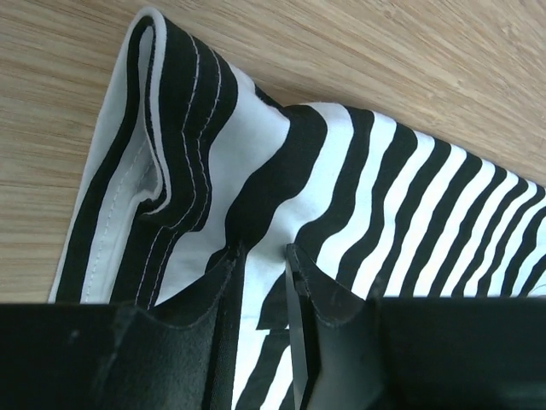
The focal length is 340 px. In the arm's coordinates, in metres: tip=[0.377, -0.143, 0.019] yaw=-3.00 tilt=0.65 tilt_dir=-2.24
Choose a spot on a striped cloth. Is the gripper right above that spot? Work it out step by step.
Striped cloth: pixel (201, 166)
Going straight down, the gripper lands at: (263, 245)
Offset right in the image ~ -0.025 m
Offset up in the image ~ 0.041 m
Image right, in the arm's axes = (cos(yaw), sin(yaw)) = (cos(-3.00), sin(-3.00)) = (-0.990, -0.141)
Image up, in the arm's axes = (-sin(yaw), cos(yaw)) = (0.141, -0.990)
Move = offset right * image right + offset up * image up = -0.025 * (-0.990, -0.141) + 0.041 * (0.141, -0.990) = (0.031, -0.037) m
New position = tip + move = (0.377, -0.143) + (0.031, -0.037) = (0.408, -0.180) m
Length of the move = sqrt(0.031**2 + (-0.037)**2) = 0.048 m
Lined up (within 0.02 m)? 0.048 >= 0.02, so no
